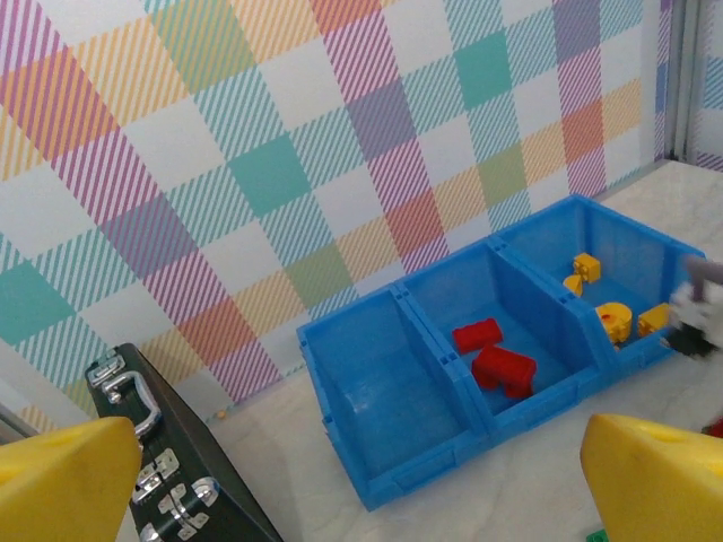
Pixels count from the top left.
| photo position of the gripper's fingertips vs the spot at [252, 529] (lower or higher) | Higher |
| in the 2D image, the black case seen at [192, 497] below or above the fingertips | Below |
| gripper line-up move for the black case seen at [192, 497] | Left by 4.9 inches, down by 9.0 inches |
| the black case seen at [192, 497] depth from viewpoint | 13.2 inches |
